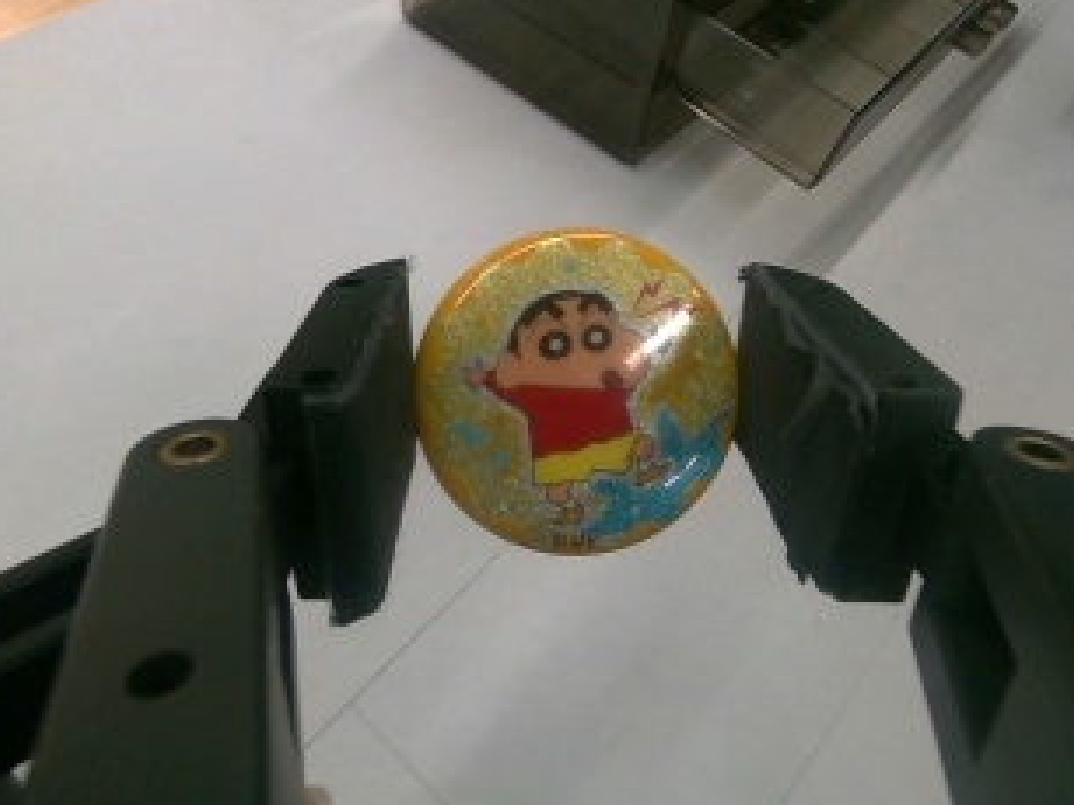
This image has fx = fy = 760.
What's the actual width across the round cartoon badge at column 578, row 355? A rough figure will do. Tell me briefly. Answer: I'd put it at 4 centimeters.
